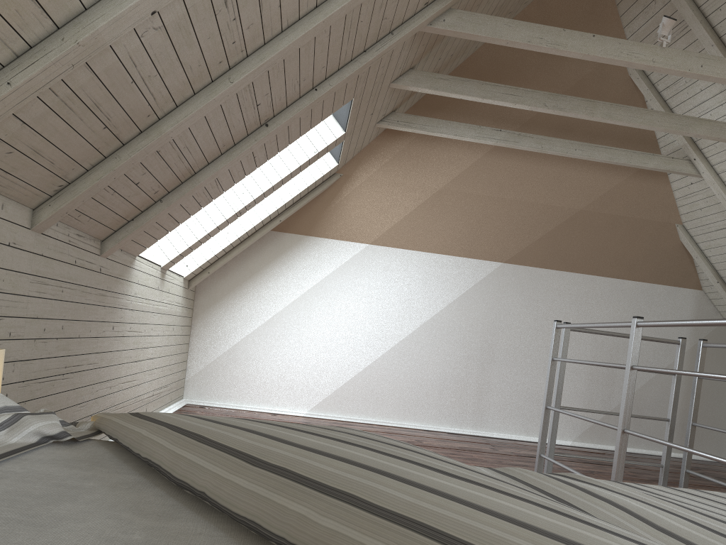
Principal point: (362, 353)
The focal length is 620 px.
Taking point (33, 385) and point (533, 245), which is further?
point (533, 245)

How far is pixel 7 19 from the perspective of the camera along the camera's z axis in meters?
1.05

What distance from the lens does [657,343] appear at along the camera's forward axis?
15.6 feet

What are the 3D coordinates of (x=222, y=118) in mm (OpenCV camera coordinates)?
(-461, -774, 2051)

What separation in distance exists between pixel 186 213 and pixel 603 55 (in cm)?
187

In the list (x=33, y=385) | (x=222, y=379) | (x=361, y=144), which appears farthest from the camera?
(x=222, y=379)

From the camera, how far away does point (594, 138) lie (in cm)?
406

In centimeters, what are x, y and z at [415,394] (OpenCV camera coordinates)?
(38, 30, 459)

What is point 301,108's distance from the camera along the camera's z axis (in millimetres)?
2381

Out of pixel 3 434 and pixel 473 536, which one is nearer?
pixel 473 536

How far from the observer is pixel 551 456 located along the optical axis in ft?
10.8

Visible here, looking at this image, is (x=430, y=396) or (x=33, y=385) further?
(x=430, y=396)

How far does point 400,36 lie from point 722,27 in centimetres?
184

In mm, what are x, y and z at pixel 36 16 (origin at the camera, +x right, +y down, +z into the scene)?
(-570, -588, 1088)

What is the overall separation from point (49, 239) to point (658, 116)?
2.94m

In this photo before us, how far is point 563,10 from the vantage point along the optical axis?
11.8ft

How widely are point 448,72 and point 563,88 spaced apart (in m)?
0.74

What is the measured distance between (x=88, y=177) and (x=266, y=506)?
158 centimetres

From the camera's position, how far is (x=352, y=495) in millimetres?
426

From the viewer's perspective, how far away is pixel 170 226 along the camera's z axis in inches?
108

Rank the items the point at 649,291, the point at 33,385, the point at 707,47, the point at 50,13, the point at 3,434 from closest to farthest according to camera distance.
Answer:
the point at 3,434 → the point at 50,13 → the point at 33,385 → the point at 707,47 → the point at 649,291

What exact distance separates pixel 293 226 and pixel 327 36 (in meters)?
2.44

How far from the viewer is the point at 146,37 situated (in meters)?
1.36
